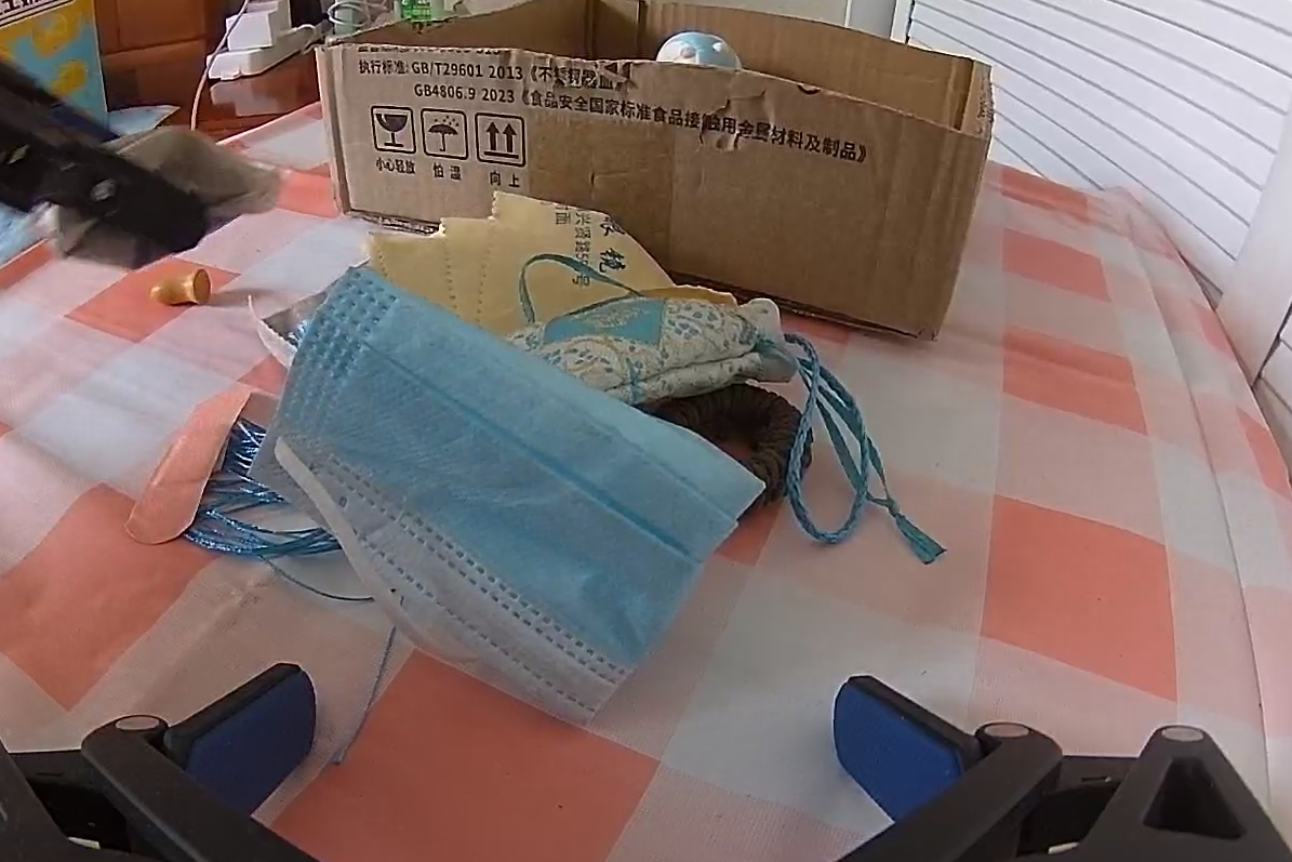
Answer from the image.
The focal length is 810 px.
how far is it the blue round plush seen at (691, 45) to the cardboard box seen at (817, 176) 8.4 inches
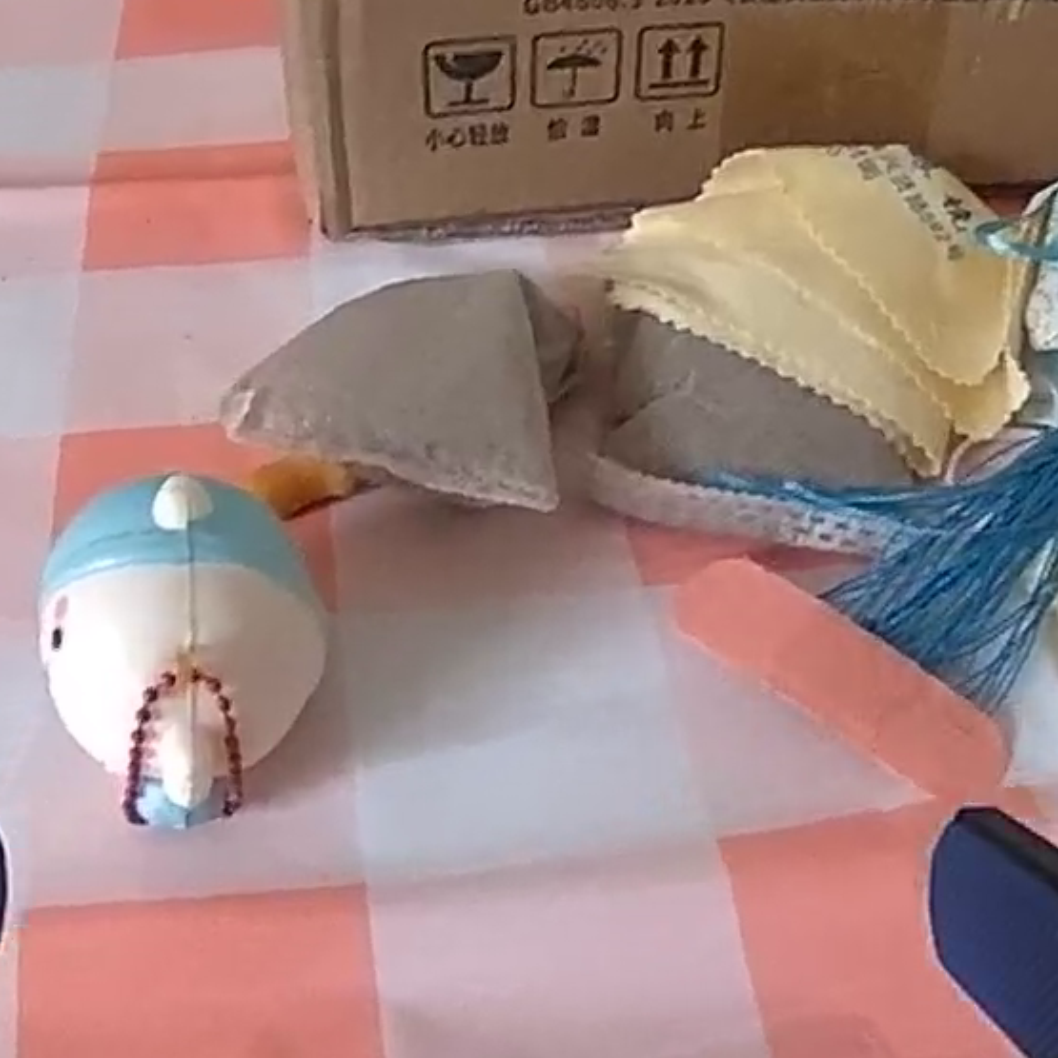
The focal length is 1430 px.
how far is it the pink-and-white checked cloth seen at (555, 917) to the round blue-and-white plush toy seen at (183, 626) 2.8 inches
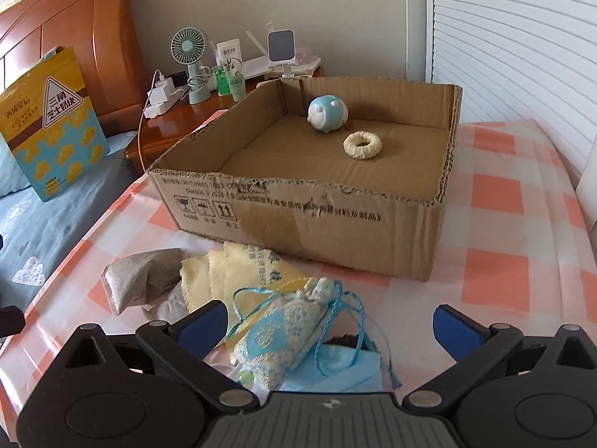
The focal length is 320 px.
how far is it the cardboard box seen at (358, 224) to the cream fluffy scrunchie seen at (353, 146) 6.0 inches
